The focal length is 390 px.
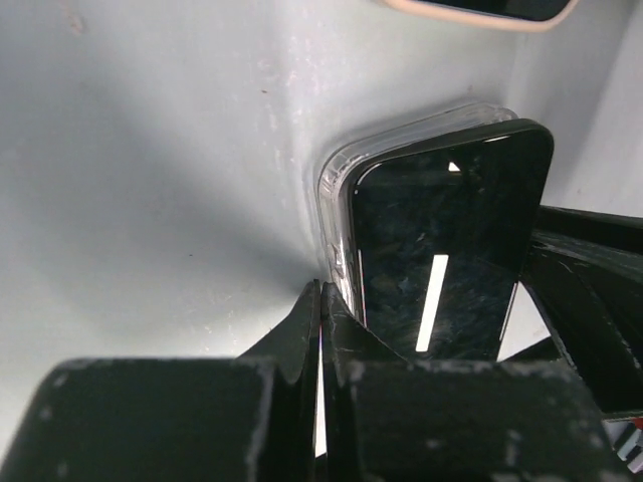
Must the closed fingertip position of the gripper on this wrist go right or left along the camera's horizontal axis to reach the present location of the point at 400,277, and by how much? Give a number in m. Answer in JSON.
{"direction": "right", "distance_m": 0.030}

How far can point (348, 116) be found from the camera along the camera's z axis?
0.12m

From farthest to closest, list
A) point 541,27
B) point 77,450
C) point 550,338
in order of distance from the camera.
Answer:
point 550,338, point 541,27, point 77,450

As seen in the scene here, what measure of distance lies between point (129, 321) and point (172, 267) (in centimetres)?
2.3

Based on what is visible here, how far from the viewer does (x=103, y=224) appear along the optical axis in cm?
10.1

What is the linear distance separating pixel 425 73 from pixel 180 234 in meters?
0.09

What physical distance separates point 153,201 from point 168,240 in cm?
1.3

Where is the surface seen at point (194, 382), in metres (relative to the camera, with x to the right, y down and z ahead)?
(-0.011, 0.012, 0.034)

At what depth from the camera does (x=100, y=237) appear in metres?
0.10

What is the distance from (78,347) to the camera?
118 mm

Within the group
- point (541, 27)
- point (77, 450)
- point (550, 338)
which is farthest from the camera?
point (550, 338)

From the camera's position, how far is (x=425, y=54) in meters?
0.12

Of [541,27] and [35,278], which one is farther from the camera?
[541,27]

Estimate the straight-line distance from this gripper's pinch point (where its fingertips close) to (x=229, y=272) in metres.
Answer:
0.04

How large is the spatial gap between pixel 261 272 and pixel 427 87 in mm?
80

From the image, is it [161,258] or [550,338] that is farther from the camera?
[550,338]

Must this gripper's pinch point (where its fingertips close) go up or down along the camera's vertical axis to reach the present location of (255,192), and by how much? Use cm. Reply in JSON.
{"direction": "up", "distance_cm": 3.3}

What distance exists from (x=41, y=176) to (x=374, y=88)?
0.289ft

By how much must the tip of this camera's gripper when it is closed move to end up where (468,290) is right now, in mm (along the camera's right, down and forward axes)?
(62, 2, 14)

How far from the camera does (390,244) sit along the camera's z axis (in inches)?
5.34

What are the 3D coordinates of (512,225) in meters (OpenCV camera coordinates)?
(0.072, -0.007, 0.150)

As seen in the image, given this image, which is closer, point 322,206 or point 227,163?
point 227,163

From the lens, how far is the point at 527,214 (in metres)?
0.15

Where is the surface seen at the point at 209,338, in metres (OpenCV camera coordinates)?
(-0.041, 0.034, 0.140)

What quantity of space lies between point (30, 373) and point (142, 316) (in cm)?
3.5

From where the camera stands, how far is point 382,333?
0.532 ft

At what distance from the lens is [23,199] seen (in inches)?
3.53
